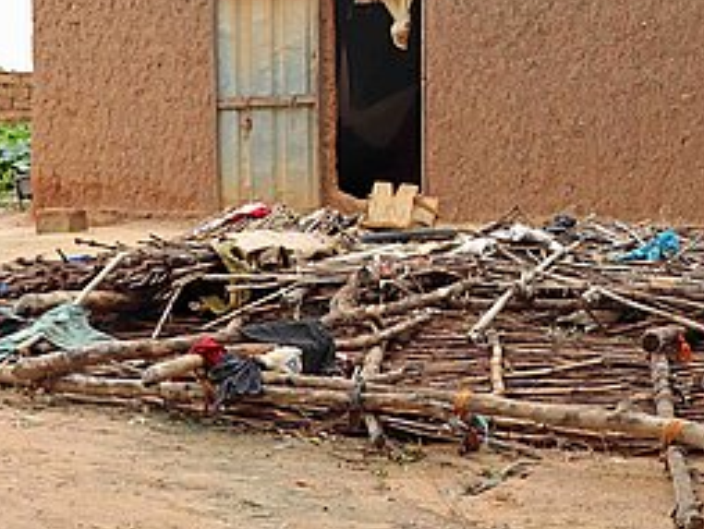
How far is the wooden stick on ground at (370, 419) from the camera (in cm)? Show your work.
Endpoints: (371, 347), (373, 452)
Actual span ≈ 34.5 cm
Span in the image = √((373 − 371)² + (452 − 347)²) = 105 px
Focal length ≈ 1370 px
Distance = focal length × actual span ÷ span in the image = 1370 × 34.5 ÷ 105 = 450.1 cm
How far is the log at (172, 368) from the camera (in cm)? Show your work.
Endpoints: (140, 377), (204, 360)
Actual span ≈ 22.1 cm
Span in the image = √((204 − 140)² + (377 − 360)²) = 66 px
Distance = focal length × actual span ÷ span in the image = 1370 × 22.1 ÷ 66 = 458.7 cm
